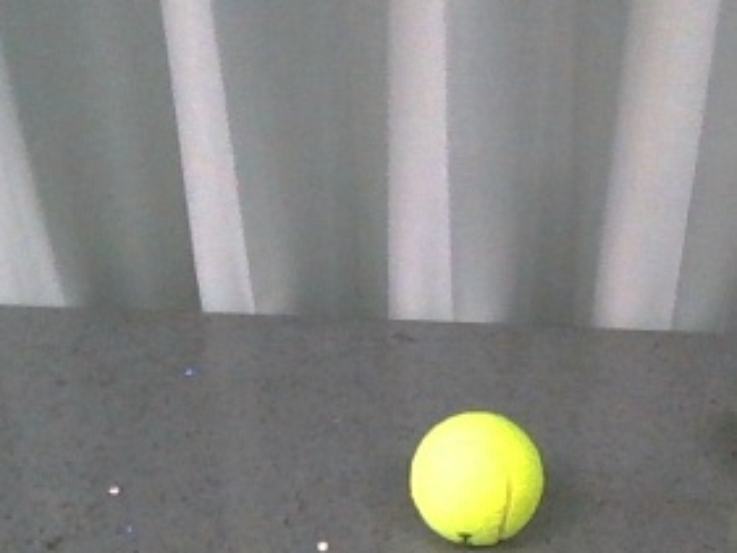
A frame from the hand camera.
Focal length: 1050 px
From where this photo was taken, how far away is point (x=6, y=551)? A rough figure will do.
about 529 mm
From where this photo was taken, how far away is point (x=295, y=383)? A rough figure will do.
about 677 mm
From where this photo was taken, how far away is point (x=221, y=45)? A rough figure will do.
about 674 mm
